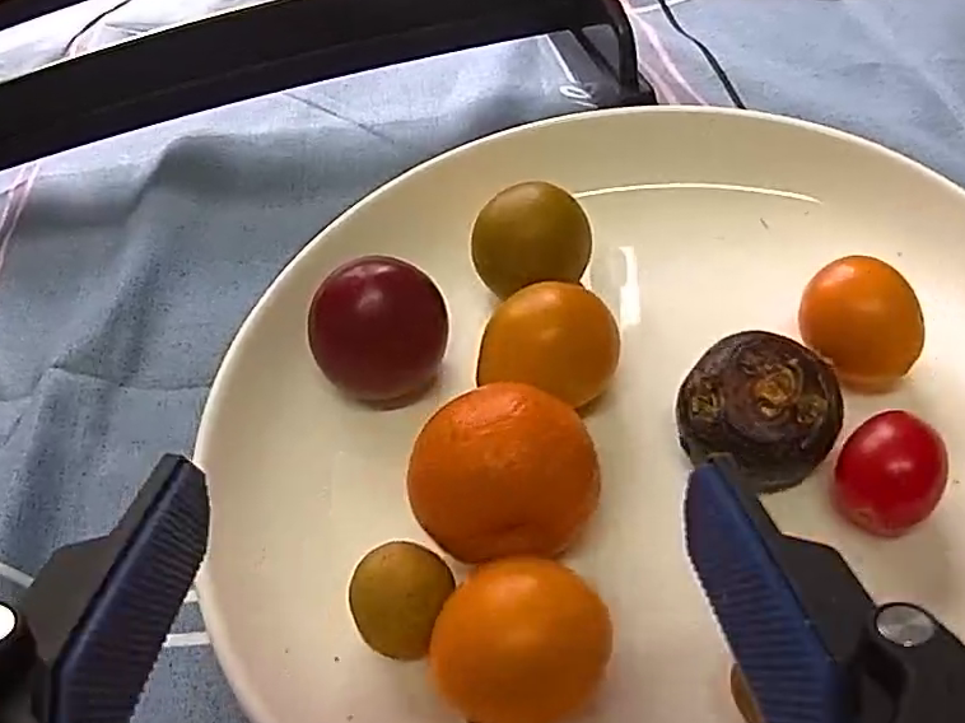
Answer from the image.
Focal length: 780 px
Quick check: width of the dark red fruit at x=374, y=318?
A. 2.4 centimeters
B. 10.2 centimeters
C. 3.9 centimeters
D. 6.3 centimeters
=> C
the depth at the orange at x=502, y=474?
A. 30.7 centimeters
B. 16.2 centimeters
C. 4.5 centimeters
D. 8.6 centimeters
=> B
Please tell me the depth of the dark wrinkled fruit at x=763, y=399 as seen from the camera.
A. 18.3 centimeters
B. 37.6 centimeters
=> A
